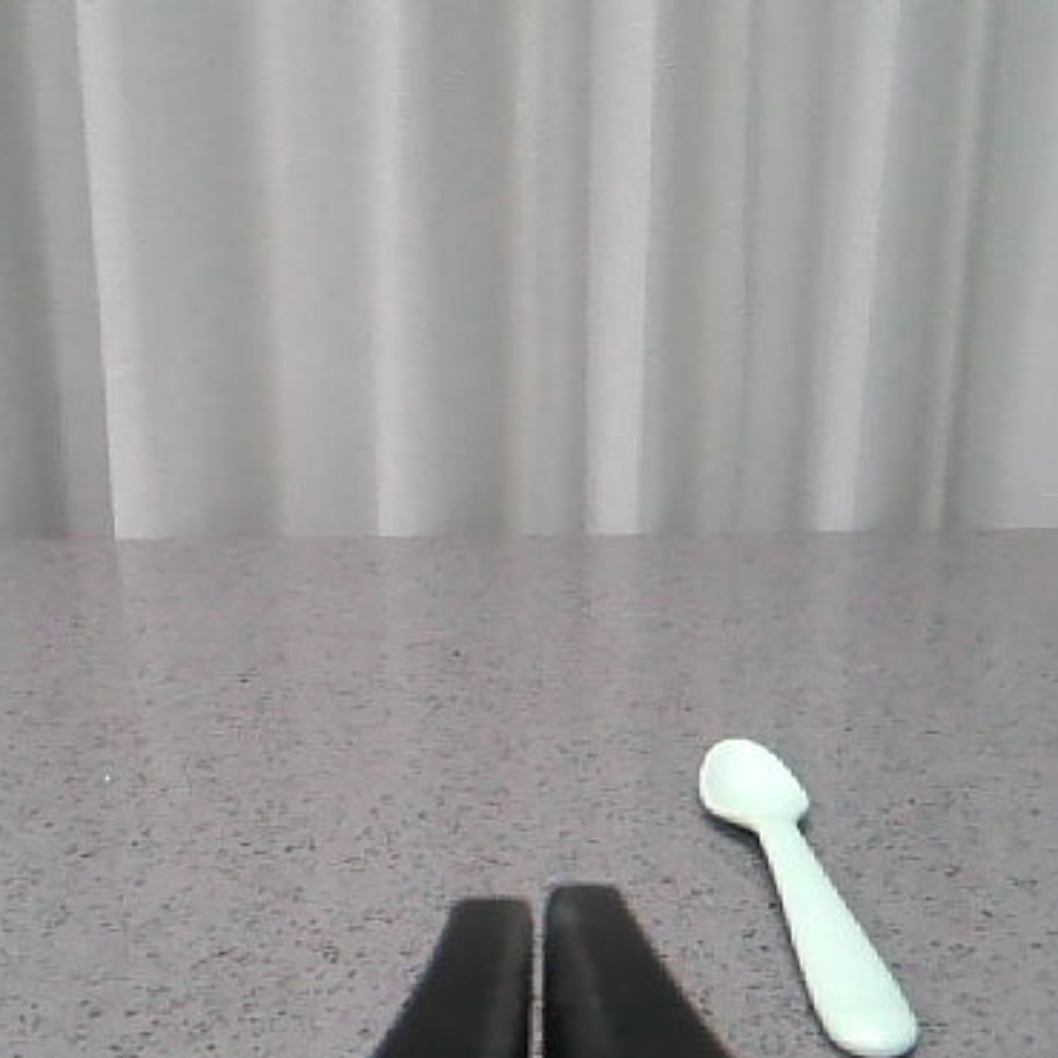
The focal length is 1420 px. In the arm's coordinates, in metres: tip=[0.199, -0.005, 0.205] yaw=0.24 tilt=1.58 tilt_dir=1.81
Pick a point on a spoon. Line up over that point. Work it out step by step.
Spoon: pixel (746, 787)
Spot straight below the gripper: below the image
Gap right in the image ≈ 0.074 m
Gap up in the image ≈ 0.291 m
Image right, in the arm's axes = (cos(yaw), sin(yaw)) = (cos(0.24), sin(0.24)) = (0.971, 0.238)
Image up, in the arm's axes = (-sin(yaw), cos(yaw)) = (-0.238, 0.971)
Move = gap right × image right + gap up × image up = 0.074 × (0.971, 0.238) + 0.291 × (-0.238, 0.971) = (0.003, 0.300) m
Goal = tip + move = (0.199, -0.005) + (0.003, 0.300) = (0.202, 0.295) m
Distance to move = √(0.003² + 0.300²) = 0.300 m
Lined up to begin with (within 0.02 m)? 0.300 ≥ 0.02, so no
